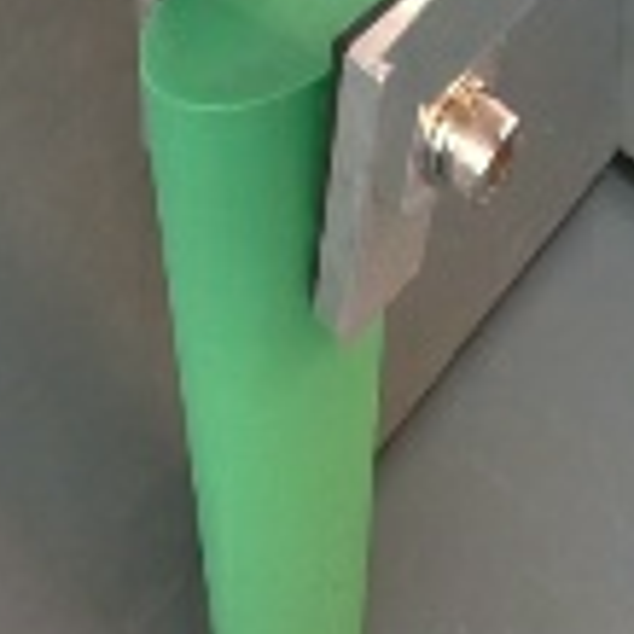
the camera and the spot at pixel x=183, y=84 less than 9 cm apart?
nope
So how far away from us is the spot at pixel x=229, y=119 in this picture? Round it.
12 cm
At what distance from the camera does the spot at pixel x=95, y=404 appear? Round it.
22 cm
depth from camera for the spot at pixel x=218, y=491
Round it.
18 cm
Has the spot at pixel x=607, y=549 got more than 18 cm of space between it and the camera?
yep
